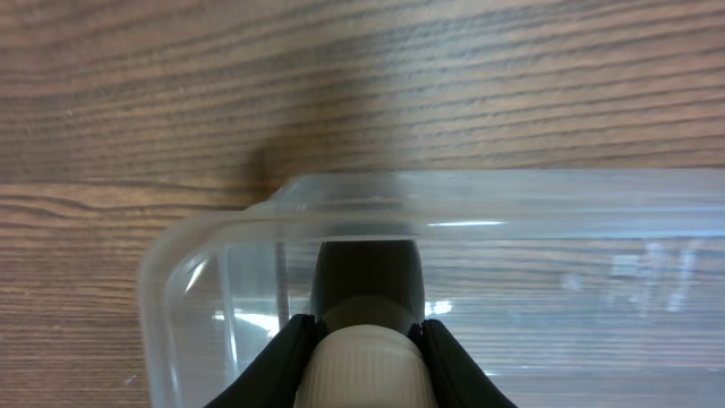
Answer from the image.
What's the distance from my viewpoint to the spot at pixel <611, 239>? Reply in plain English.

The spot at pixel <611, 239> has a depth from the camera of 186 mm.

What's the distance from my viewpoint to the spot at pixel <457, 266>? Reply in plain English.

The spot at pixel <457, 266> has a depth from the camera of 189 mm.

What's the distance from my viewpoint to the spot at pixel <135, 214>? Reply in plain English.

The spot at pixel <135, 214> has a depth from the camera of 181 mm.

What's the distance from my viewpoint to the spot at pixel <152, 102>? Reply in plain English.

The spot at pixel <152, 102> has a depth from the camera of 167 mm.

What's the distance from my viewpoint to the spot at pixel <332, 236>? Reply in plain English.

The spot at pixel <332, 236> has a depth from the camera of 181 mm.

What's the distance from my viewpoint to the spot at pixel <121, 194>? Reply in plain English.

The spot at pixel <121, 194> has a depth from the camera of 178 mm.

